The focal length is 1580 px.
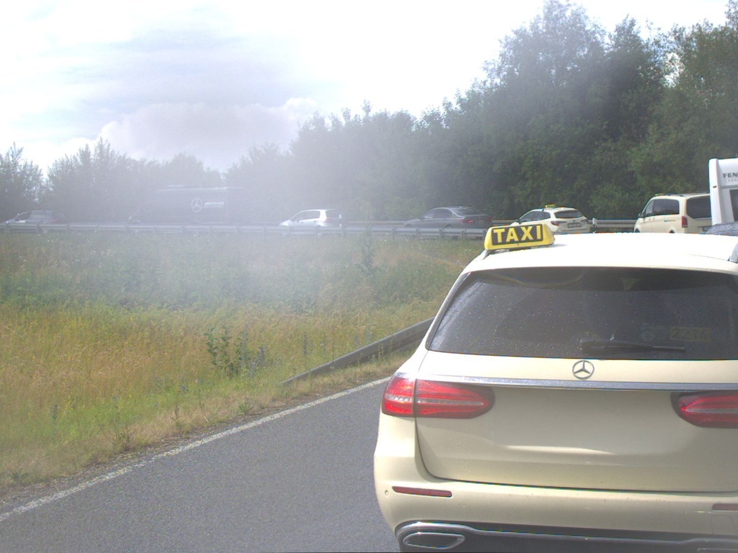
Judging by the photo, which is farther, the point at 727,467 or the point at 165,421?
the point at 165,421

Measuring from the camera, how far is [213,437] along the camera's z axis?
11562 millimetres

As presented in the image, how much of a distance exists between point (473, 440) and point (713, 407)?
872 mm

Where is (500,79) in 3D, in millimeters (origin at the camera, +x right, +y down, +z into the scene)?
(6444, -9571, 77340)

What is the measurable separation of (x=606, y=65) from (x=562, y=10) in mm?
4211

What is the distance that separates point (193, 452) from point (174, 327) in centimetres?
1354

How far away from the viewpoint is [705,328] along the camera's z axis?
18.4 feet

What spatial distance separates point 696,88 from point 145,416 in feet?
205

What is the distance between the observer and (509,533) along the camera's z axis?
5627mm

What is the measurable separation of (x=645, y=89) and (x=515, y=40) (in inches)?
289

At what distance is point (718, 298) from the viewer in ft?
18.6

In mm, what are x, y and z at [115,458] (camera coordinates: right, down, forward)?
(-1674, 1197, 10466)

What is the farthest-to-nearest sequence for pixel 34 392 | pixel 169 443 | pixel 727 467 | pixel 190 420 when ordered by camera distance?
pixel 34 392, pixel 190 420, pixel 169 443, pixel 727 467

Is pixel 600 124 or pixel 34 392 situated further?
pixel 600 124

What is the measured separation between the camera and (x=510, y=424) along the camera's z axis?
5.70m

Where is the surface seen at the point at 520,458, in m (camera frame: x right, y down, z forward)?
(0.54, 0.65, 5.70)

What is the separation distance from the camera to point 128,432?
12069 millimetres

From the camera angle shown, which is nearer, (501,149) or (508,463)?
(508,463)

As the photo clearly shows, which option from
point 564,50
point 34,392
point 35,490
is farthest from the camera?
point 564,50

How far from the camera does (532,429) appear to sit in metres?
5.68

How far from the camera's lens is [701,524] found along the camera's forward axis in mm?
5483

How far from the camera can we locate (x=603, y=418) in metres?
5.66

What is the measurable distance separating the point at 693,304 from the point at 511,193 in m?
71.5
